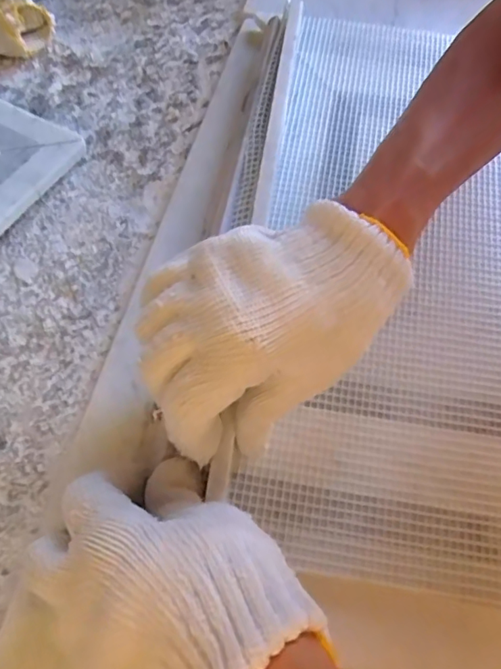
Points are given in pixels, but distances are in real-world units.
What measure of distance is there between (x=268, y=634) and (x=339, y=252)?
0.147m

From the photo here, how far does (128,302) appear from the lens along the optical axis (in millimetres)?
330

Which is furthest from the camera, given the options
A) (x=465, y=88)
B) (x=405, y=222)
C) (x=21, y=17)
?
(x=21, y=17)

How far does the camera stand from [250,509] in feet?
0.867

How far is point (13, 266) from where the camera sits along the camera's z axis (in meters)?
0.349

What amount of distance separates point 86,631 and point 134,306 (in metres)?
0.180

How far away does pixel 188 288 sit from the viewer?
0.768 feet

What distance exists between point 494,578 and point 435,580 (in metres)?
0.028

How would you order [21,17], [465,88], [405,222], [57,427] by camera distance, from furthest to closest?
[21,17], [57,427], [465,88], [405,222]

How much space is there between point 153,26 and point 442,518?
17.30 inches

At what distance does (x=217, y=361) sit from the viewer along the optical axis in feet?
0.694

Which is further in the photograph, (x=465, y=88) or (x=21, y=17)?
(x=21, y=17)

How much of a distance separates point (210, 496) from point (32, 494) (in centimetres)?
11.1

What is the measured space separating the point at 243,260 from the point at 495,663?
0.722 feet

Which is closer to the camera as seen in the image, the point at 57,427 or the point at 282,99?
the point at 57,427

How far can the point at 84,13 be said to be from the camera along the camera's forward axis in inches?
17.60

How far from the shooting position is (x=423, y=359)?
0.955 ft

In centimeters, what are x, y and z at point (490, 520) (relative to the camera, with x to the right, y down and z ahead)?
(12.0, 9.3, 25.8)

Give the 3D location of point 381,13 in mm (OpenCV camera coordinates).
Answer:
(111, -272, 418)

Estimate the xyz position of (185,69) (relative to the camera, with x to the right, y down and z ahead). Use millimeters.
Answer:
(-53, -220, 417)

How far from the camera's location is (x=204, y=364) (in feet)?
0.707

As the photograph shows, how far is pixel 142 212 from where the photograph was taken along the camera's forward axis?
0.364m
